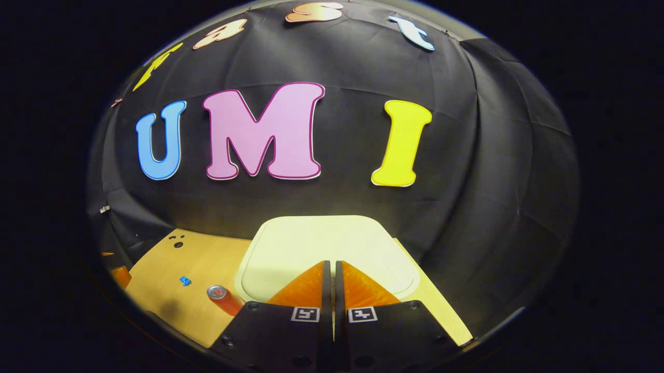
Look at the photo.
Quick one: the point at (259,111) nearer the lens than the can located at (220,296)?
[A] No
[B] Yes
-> [A]
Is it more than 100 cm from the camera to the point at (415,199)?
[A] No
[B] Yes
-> [A]
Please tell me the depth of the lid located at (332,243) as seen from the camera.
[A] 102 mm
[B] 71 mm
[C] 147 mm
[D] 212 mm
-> [D]
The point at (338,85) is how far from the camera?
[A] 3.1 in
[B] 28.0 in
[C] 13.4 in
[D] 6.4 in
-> [C]
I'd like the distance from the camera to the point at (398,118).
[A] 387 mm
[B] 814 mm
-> [A]
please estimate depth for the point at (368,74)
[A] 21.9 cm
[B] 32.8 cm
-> [B]
